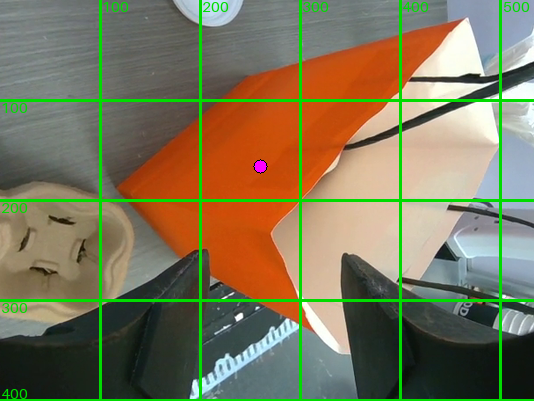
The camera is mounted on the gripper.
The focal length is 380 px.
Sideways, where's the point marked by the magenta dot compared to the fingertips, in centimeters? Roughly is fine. Left by 1cm
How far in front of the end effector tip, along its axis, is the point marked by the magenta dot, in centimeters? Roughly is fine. 10cm
